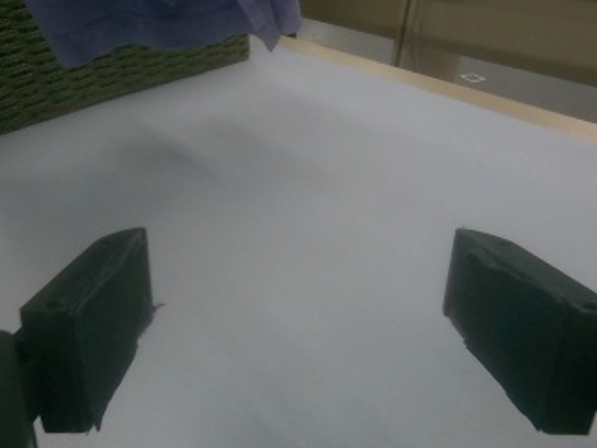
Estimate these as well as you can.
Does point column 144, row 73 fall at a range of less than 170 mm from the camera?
No.
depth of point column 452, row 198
Somewhere near 295 mm.
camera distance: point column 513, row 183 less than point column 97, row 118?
Yes.
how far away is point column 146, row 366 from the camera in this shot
I'd say 182 mm.
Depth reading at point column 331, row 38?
1959 mm.
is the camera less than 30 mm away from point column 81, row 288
No.
